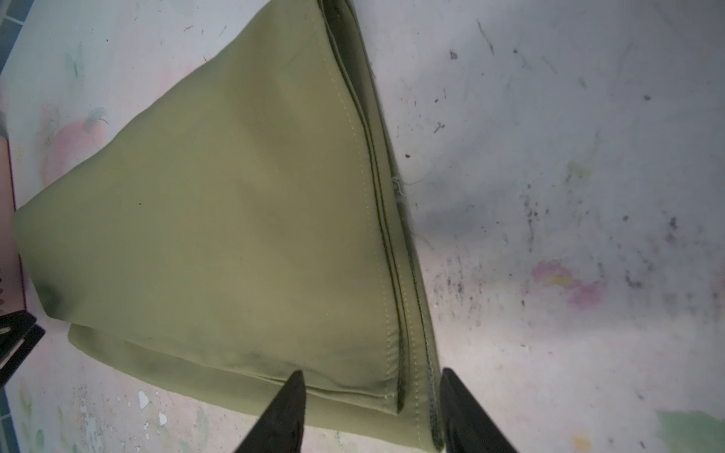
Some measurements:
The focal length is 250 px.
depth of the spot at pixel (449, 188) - 0.132 m.
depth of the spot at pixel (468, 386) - 0.136 m.
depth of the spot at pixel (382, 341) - 0.151 m.
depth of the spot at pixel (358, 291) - 0.153 m.
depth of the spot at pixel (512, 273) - 0.124 m.
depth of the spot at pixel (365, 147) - 0.142 m.
